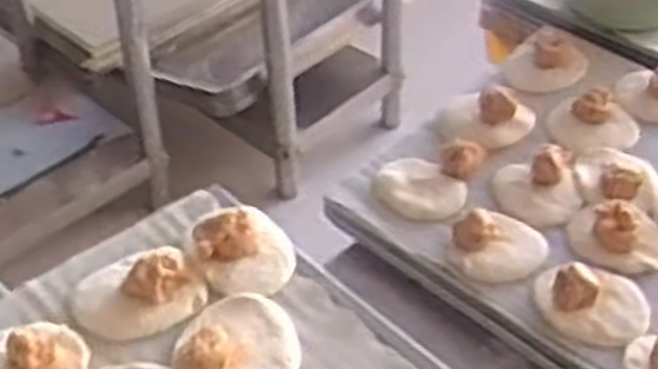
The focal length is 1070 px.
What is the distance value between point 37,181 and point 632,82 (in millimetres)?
1257

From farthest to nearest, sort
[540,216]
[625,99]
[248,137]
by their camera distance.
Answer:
[248,137] → [625,99] → [540,216]

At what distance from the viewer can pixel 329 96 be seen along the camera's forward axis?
2202mm

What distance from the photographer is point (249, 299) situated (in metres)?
0.810

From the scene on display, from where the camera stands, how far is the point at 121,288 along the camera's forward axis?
0.816 m

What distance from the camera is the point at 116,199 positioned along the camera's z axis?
6.793 feet

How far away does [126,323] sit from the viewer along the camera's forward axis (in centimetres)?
80.4

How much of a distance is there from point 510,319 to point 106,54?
1532mm

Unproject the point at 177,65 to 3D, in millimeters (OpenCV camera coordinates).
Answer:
(-340, -267, 2406)

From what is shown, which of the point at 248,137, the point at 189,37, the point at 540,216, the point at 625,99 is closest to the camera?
the point at 540,216

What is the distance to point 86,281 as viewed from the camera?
84.2 cm

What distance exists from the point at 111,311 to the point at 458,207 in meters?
0.355

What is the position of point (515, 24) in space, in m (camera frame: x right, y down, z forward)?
(0.233, -0.201, 1.320)

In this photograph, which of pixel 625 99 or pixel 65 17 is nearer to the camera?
pixel 625 99

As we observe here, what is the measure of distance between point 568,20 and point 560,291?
409mm

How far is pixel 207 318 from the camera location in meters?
0.796

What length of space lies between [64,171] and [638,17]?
4.019ft

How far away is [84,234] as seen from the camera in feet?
6.747

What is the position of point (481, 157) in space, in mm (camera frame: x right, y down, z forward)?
(152, -26, 1052)

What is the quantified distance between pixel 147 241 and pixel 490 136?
377mm

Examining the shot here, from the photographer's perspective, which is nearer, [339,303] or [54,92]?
[339,303]

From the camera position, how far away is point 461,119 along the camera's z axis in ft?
3.632
